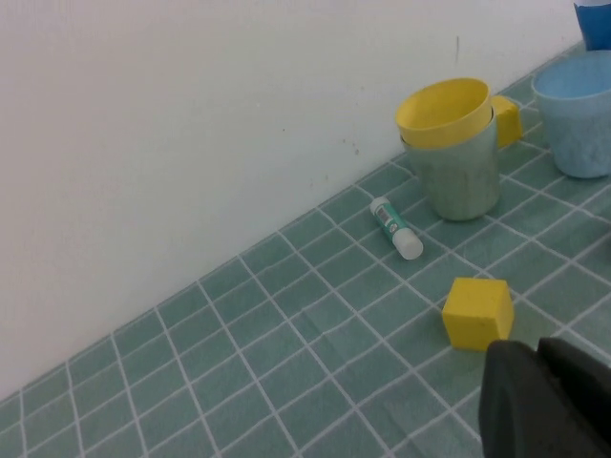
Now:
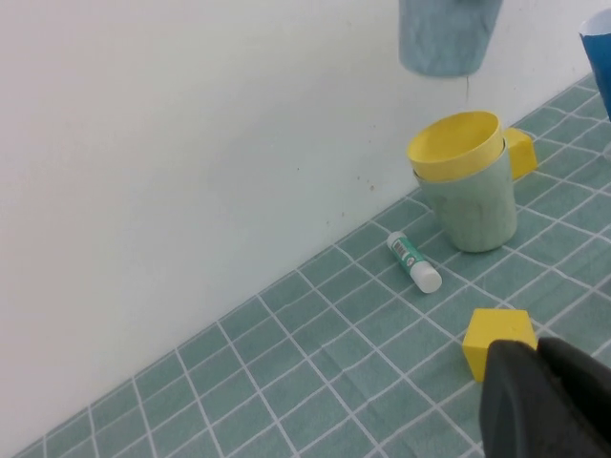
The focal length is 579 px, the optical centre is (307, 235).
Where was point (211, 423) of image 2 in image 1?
[190, 380]
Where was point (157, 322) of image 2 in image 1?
[136, 279]
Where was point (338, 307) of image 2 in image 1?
[319, 271]
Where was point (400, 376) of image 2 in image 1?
[379, 340]
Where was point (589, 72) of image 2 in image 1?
[579, 40]
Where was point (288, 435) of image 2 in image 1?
[267, 395]
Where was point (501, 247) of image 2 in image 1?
[483, 216]
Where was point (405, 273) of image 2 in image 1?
[387, 239]
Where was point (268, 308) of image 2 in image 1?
[249, 270]
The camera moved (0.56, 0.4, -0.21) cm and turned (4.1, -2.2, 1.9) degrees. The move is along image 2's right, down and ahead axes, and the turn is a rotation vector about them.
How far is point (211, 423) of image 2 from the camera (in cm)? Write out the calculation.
In image 1: (190, 380)
Lens distortion: small
Corrected for the turn = (190, 380) rotated by (-4.1, 2.2, -1.9) degrees = (216, 427)
Parallax in x = 216 - 211 = 5 px, too small to triangulate
Depth by eye ≈ 49.3 cm
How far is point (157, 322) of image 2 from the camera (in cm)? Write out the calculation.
In image 1: (136, 279)
Lens distortion: small
Corrected for the turn = (136, 279) rotated by (-4.1, 2.2, -1.9) degrees = (161, 326)
Parallax in x = 161 - 157 = 4 px, too small to triangulate
Depth by eye ≈ 59.1 cm
